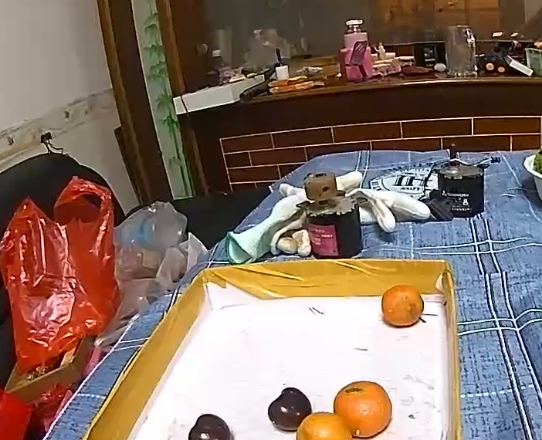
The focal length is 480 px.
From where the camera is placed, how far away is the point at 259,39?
5.065 feet

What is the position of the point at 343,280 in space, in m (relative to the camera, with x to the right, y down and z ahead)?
(0.064, 0.053, 0.408)

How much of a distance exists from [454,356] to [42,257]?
828mm

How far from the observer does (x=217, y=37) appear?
5.280ft

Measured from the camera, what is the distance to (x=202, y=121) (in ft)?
4.98

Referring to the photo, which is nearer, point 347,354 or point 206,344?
point 347,354

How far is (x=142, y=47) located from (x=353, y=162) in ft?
3.93

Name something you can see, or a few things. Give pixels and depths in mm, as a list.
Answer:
- yellow-rimmed tray (322, 269): 414 mm
- dark jar (335, 228): 486 mm

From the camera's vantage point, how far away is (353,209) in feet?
1.60

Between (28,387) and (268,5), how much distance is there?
4.252 feet

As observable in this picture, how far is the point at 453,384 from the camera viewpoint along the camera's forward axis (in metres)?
0.27

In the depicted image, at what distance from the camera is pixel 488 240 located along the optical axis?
46.1 centimetres

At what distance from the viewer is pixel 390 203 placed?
0.53 metres

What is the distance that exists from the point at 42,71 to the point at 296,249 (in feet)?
4.88

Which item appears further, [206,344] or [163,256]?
[163,256]

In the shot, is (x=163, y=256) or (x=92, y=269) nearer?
(x=92, y=269)

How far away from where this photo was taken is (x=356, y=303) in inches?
15.96

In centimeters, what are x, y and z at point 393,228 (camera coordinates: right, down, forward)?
(12.9, 0.8, 49.2)
